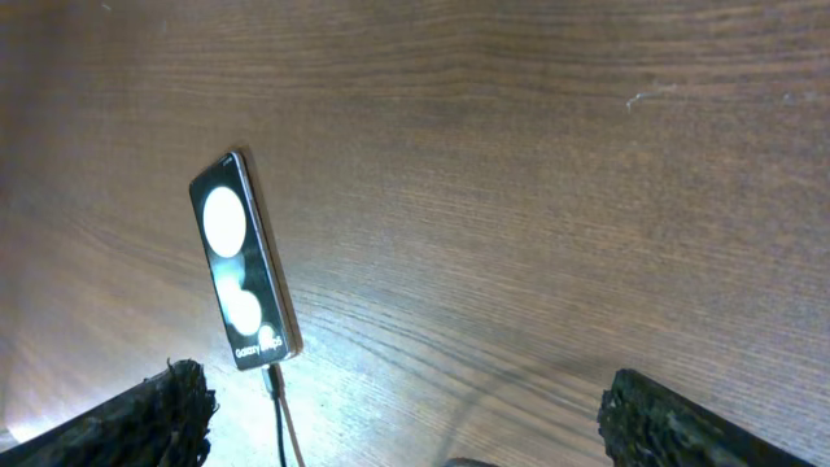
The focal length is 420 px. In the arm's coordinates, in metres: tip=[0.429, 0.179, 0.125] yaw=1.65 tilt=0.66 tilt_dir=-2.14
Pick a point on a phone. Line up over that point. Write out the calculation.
Phone: pixel (244, 280)
Spot straight below the gripper: (553, 294)
Offset right in the picture ≈ -0.231 m
Offset up in the picture ≈ -0.014 m (measured in the arm's xy plane; from this camera angle, the point appears above the landing spot)
Picture right, in the arm's axes = (cos(yaw), sin(yaw)) = (cos(1.65), sin(1.65)) = (-0.079, 0.997)
Picture up, in the arm's axes = (-sin(yaw), cos(yaw)) = (-0.997, -0.079)
Move = offset right × picture right + offset up × picture up = -0.231 × (-0.079, 0.997) + (-0.014) × (-0.997, -0.079) = (0.032, -0.229) m
Target = tip + move = (0.429, 0.179) + (0.032, -0.229) = (0.461, -0.050) m
Length of the move = √(0.032² + (-0.229)²) = 0.231 m
Already lined up (within 0.02 m)? 0.231 ≥ 0.02, so no
